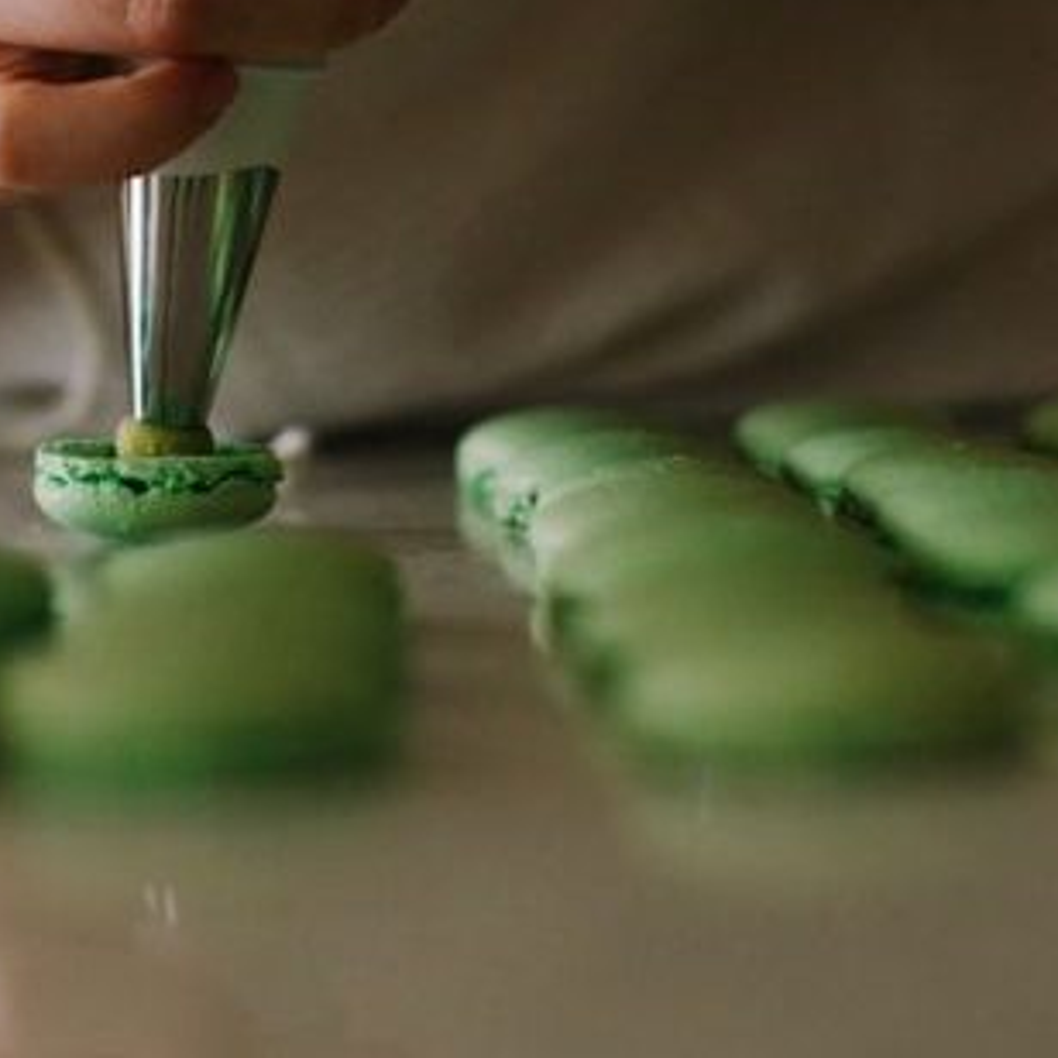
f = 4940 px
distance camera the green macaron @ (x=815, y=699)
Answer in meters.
0.590m

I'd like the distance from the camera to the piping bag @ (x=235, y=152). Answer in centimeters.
77.2cm

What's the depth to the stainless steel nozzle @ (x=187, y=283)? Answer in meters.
0.781m

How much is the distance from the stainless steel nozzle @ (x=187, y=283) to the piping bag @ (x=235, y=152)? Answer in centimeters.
2.4cm

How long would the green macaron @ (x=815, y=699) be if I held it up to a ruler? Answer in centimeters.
5.1cm

